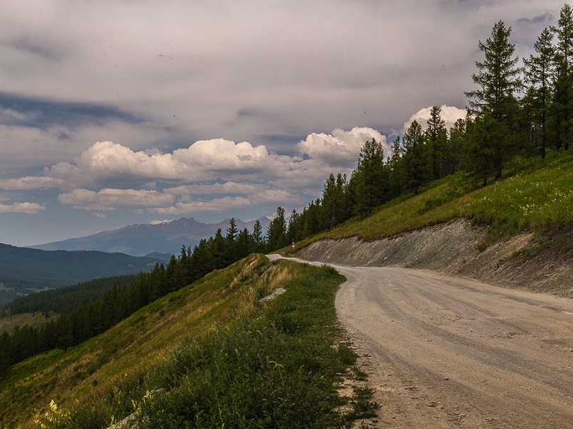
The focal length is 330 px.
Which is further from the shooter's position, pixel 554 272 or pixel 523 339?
pixel 554 272

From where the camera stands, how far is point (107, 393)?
798cm

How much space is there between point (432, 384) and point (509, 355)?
213 cm

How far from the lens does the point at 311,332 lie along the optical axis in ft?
29.3

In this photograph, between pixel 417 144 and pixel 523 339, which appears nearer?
pixel 523 339

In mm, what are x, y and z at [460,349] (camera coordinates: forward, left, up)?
(7072, -3699, -2872)

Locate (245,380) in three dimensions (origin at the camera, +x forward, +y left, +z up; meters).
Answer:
(4.70, 0.60, -2.40)

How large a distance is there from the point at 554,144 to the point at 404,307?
45.8m

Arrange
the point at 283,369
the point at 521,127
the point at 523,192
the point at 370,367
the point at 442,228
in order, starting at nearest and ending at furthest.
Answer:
the point at 283,369, the point at 370,367, the point at 523,192, the point at 442,228, the point at 521,127

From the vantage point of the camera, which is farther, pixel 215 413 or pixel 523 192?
pixel 523 192

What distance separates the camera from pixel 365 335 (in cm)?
869

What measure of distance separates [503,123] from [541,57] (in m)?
9.52

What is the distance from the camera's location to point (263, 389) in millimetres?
4503

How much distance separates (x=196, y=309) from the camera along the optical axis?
35.0 meters

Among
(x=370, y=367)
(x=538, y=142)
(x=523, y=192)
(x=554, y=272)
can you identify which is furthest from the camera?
(x=538, y=142)

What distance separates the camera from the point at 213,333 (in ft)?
29.7

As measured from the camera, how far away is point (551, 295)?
1184cm

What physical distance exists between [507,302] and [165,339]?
22.3m

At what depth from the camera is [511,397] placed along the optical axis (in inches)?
188

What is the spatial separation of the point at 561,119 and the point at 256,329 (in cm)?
4839

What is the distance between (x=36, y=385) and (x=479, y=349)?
72.4 metres

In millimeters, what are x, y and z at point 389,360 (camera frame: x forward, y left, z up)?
(6823, -2116, -3015)

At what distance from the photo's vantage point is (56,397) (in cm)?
3833
